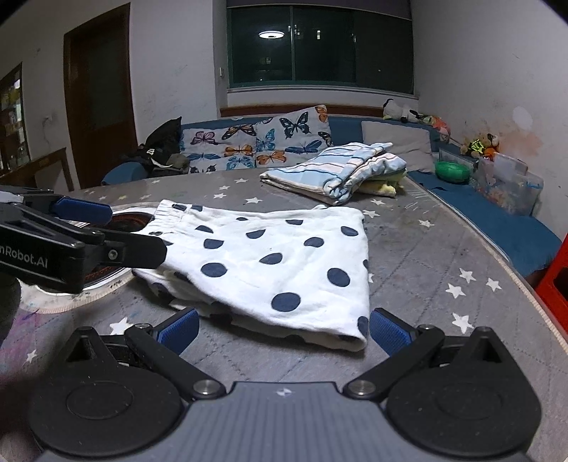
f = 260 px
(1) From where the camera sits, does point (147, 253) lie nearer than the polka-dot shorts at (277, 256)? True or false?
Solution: true
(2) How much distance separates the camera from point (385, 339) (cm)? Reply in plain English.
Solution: Measured from the camera, point (385, 339) is 11.3 centimetres away.
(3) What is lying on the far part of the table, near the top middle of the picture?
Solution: It is a folded striped cloth that looks like a towel or blanket.
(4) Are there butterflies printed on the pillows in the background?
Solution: Yes, there are.
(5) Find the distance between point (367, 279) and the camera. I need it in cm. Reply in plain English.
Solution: The camera is separated from point (367, 279) by 22.9 centimetres.
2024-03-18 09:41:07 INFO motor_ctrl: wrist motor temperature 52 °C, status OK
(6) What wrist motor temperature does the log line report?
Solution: The log reports a wrist motor temperature of 52 °C.
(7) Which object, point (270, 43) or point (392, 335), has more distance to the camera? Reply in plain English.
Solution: Comparing point (270, 43) with point (392, 335), the object at greater depth is point (270, 43).
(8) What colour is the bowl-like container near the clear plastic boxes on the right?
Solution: Green
